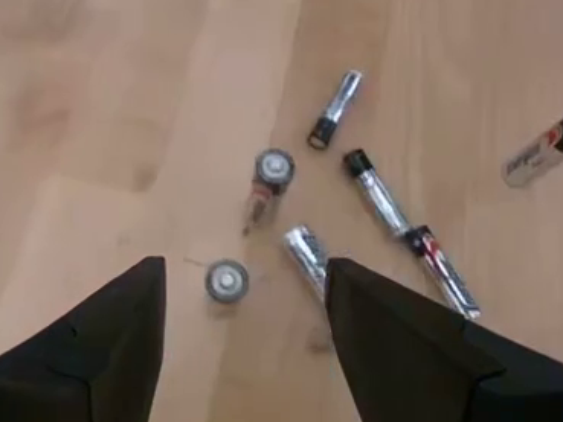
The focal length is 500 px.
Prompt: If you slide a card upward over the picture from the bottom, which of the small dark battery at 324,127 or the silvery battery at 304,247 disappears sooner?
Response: the silvery battery

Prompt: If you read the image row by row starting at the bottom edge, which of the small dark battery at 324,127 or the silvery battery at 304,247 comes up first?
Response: the silvery battery

